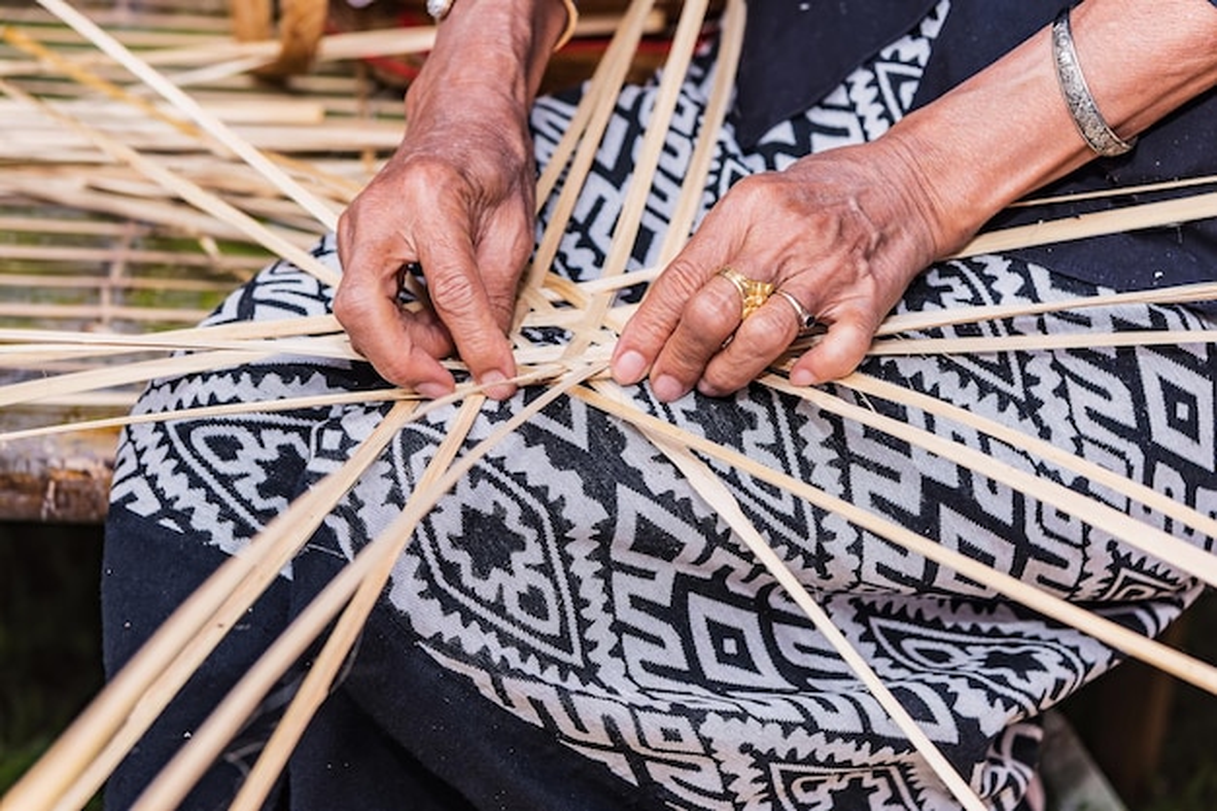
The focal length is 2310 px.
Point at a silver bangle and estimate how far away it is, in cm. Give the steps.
Position in the image: (1081, 94)
Opposite edges: (1052, 22), (1109, 156)
Size in the image = sqrt((1109 - 1052)**2 + (156 - 22)**2) = 146 px
True size ~ 6.0 cm
Depth = focal length * true size / size in the image = 2310 * 6.0 / 146 = 94.9 cm
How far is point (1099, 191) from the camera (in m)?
1.001
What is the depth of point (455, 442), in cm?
89.7
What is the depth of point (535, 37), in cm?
110.6
